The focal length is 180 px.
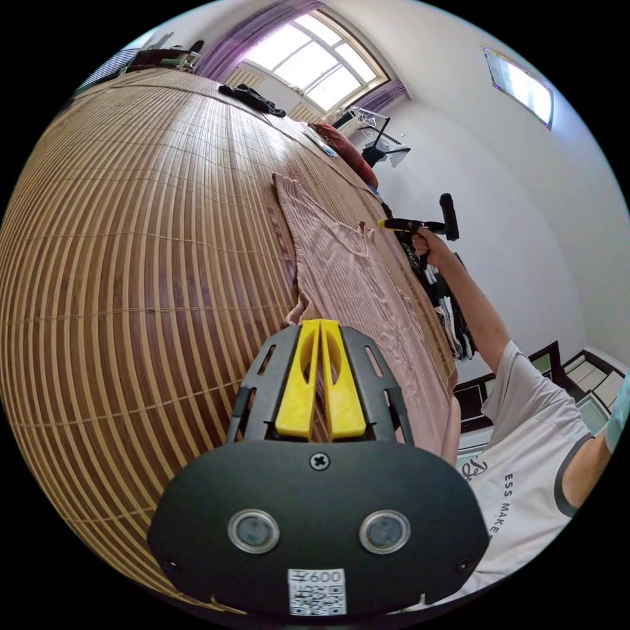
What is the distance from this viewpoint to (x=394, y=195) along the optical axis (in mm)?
3131

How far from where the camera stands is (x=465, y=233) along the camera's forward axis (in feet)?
8.137

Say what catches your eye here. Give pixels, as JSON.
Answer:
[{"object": "window", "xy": [315, 59]}, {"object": "bamboo mat", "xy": [144, 262]}]

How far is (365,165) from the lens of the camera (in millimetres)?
1342

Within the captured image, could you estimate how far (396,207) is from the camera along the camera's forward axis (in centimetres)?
319.1

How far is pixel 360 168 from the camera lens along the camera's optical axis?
131.8cm

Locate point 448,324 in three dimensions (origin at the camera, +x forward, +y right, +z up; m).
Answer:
(1.006, 0.819, -0.015)

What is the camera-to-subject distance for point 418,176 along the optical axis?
269.5cm

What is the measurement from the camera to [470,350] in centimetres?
105.0

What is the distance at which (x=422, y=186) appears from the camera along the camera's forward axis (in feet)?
8.899
